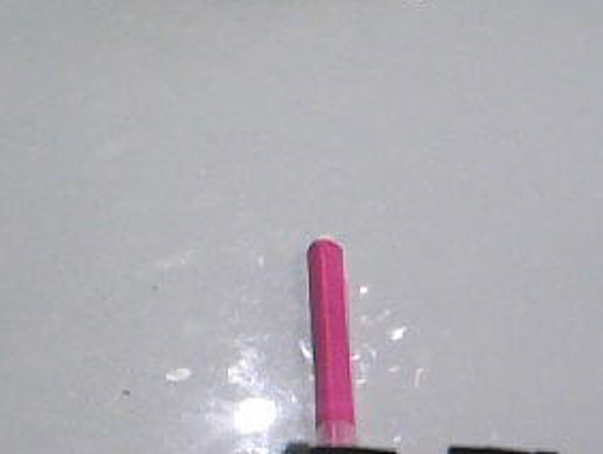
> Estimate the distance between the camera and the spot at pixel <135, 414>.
0.428 m
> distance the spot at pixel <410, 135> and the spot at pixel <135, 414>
0.196 m
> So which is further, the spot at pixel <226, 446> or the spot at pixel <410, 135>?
the spot at pixel <410, 135>
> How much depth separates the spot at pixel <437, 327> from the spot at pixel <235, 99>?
0.106 m
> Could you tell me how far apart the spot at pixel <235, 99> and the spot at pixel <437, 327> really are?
0.177 m
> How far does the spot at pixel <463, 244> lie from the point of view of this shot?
0.473 m
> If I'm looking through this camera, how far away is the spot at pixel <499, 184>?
0.496 m
